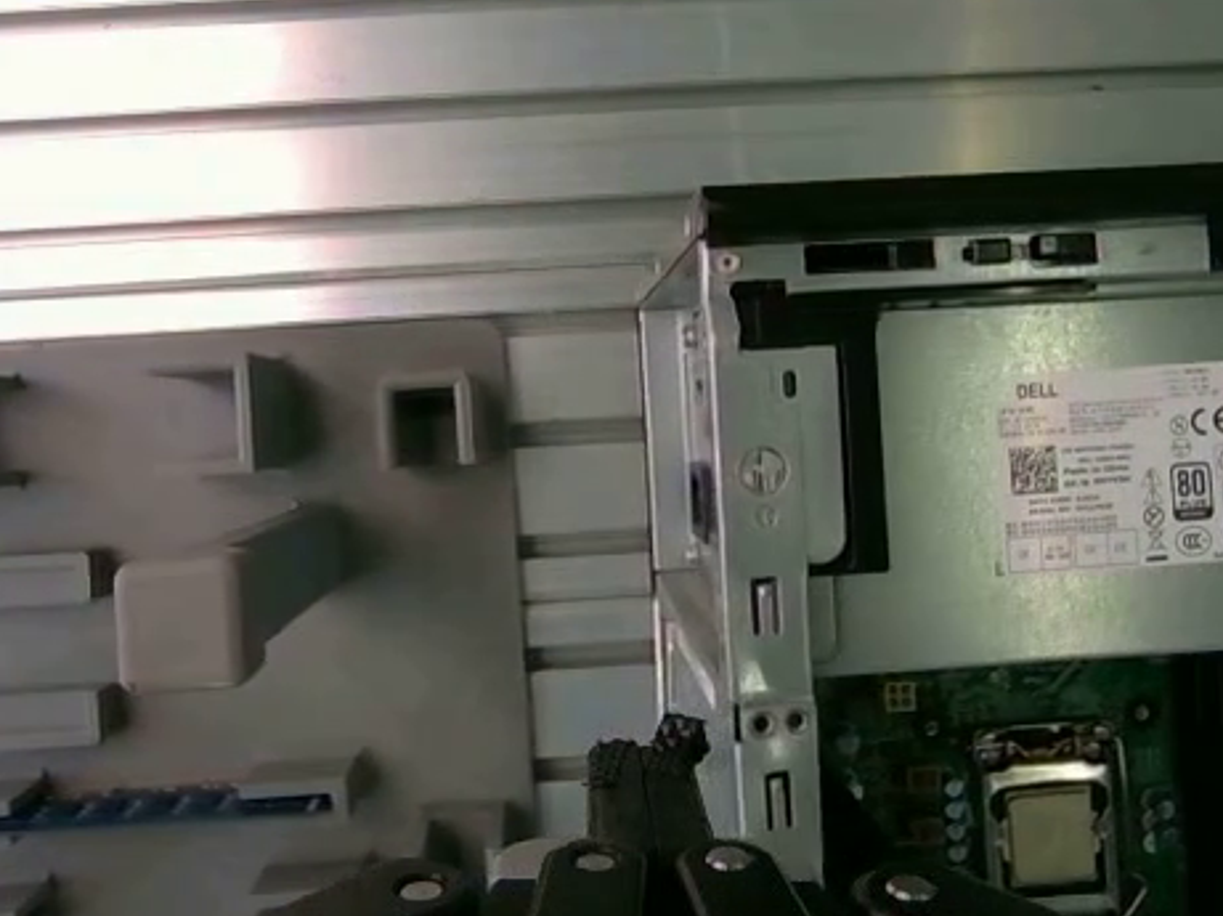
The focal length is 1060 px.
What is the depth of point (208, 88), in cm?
37.8
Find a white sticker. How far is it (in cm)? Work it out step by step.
Location: (1181, 463)
Edge pixels: (1168, 367), (1181, 563)
Apparent span = sqrt((1181 - 1168)^2 + (563 - 367)^2) = 196 px
Physical span ≈ 4.2 cm
Distance from the camera = focal length * physical span / apparent span = 1060 * 4.2 / 196 = 22.7 cm
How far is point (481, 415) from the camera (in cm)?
35.6
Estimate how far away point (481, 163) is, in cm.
37.9
